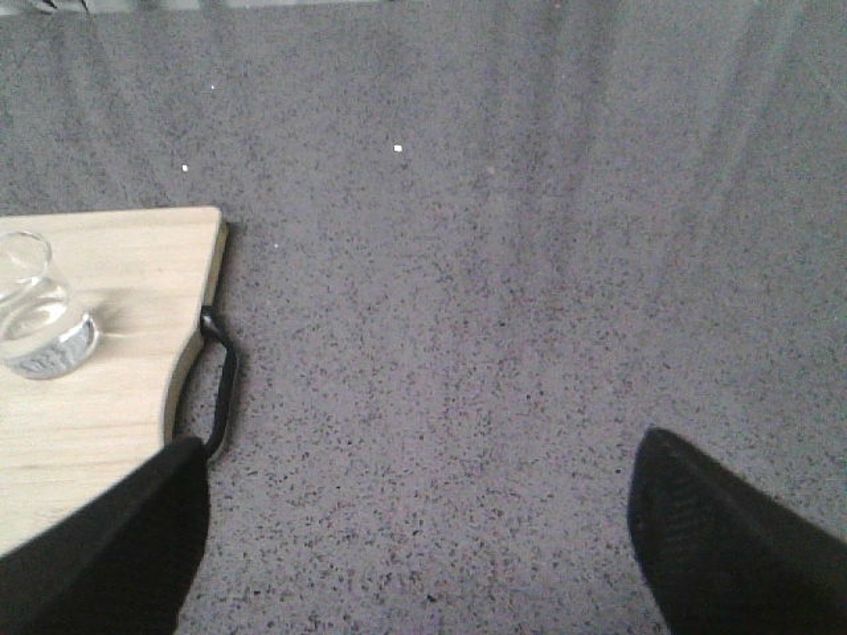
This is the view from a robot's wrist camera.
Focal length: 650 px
Input: distance left right from fingers to the black handle?
a. right: 12 cm b. left: 12 cm
Output: b
